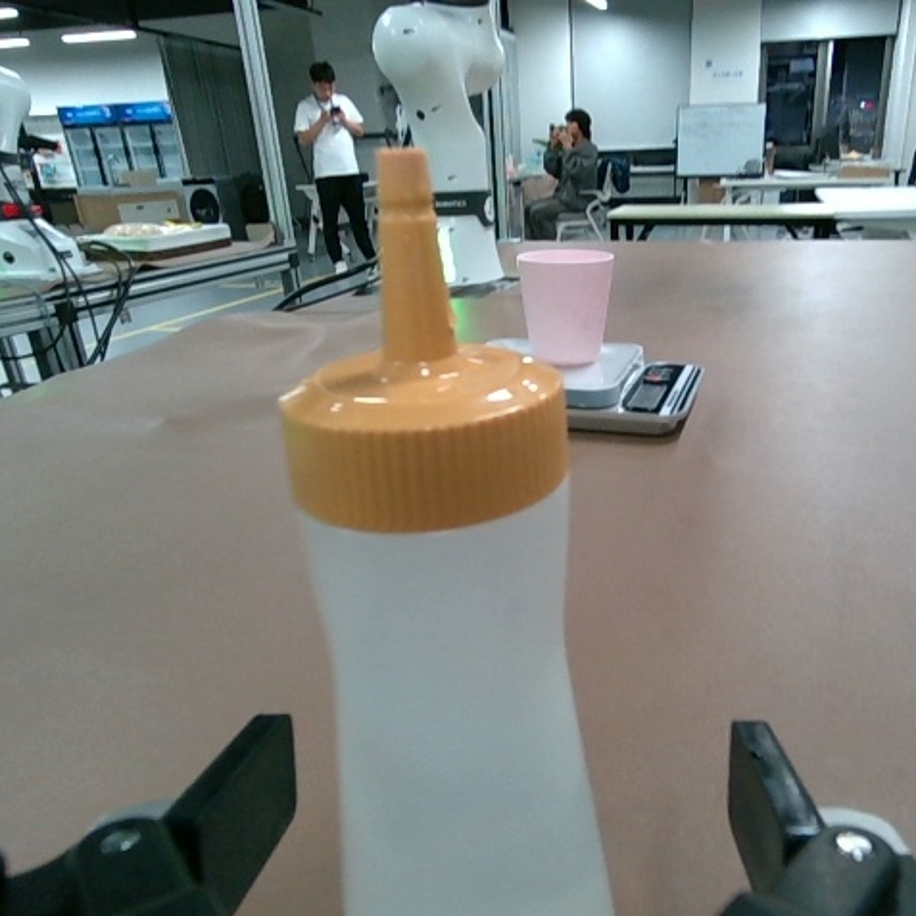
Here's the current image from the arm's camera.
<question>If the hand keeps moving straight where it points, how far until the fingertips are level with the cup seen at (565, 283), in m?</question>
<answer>0.42 metres</answer>
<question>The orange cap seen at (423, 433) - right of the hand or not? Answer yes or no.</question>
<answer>no</answer>
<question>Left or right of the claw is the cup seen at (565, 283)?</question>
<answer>right</answer>
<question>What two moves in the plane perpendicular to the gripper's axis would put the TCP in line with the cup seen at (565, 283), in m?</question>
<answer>0.01 metres right / 0.15 metres up</answer>
